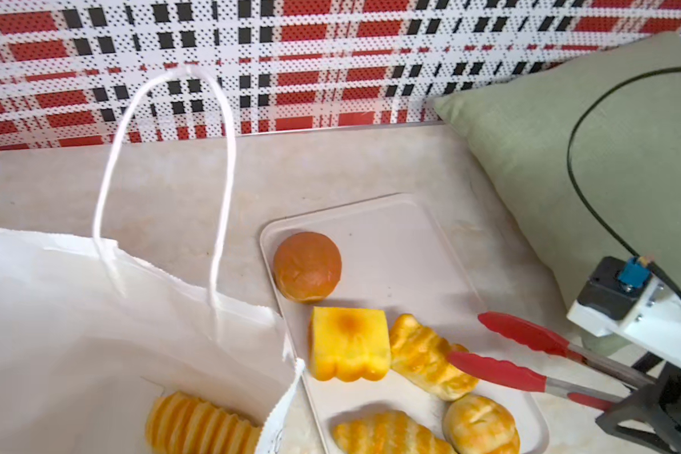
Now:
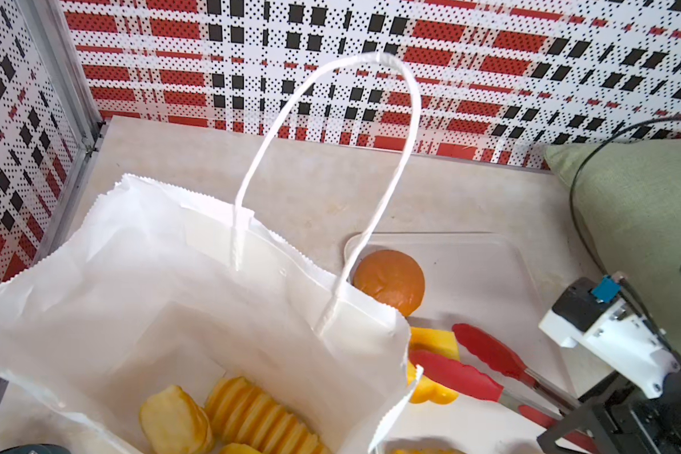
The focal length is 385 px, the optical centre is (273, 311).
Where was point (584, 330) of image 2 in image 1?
moved
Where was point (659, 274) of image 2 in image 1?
[545, 201]
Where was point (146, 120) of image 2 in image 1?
[36, 149]
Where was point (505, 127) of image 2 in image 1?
[396, 87]
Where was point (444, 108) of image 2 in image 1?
[334, 80]
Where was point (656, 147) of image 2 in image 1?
[527, 82]
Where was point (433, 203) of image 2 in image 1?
[341, 175]
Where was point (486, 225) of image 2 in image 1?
[393, 186]
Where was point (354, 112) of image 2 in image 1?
[248, 100]
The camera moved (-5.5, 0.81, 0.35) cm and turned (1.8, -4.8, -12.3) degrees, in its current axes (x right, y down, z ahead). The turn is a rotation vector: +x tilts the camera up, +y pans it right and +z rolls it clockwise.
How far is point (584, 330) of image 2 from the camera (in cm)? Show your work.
In image 1: it moved, so can't triangulate
Depth ≈ 30.9 cm
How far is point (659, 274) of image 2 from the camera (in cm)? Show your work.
In image 1: (545, 201)
Lens distortion: small
Without the rotation = (545, 201) rotated by (-1.8, 4.8, 12.3) degrees = (612, 274)
Disparity in x = 612 - 659 = -47 px
Pixels from centre = 612 - 273 = 339 px
Depth = (focal length × move right - pixels from centre × move ahead) / disparity = (385 × (-5.5) - 339 × 0.35) / (-47) = (-2117.5 - 118.65) / (-47) = -2236.15 / (-47) = 47.6 cm
